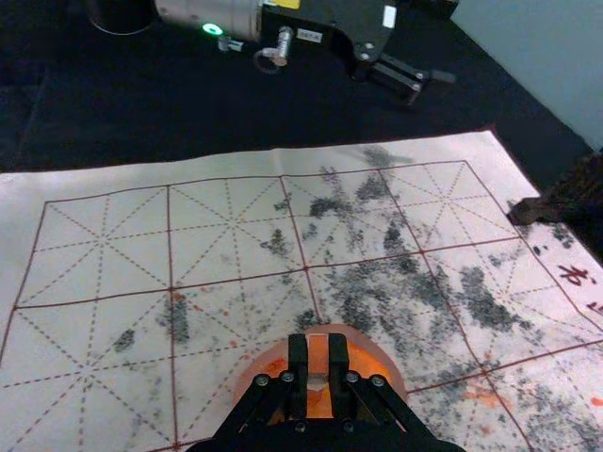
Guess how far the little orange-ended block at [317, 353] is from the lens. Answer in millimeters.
Around 151 millimeters.
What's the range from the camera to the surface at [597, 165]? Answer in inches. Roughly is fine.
I'd say 11 inches.
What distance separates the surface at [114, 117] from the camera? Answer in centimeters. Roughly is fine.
It's roughly 37 centimeters from the lens.
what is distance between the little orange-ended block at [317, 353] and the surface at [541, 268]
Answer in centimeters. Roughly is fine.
About 24 centimeters apart.
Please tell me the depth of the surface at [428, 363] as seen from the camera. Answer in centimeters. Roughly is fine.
24 centimeters from the camera.
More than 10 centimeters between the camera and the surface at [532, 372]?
Yes
